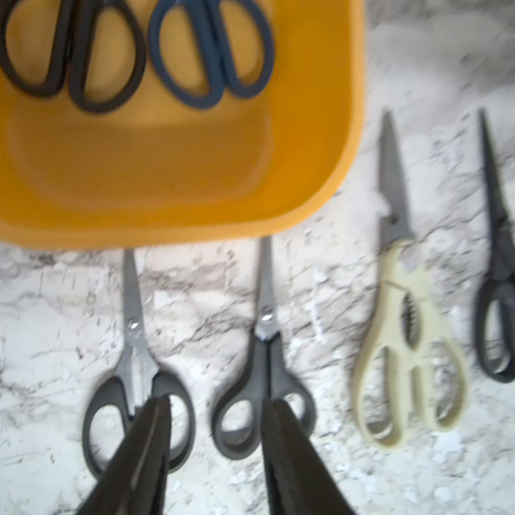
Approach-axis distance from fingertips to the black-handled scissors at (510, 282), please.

About 12.4 centimeters

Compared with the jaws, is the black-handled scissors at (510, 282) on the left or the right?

Right

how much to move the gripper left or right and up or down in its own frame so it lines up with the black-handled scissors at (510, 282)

Right 20.4 centimeters, down 4.5 centimeters

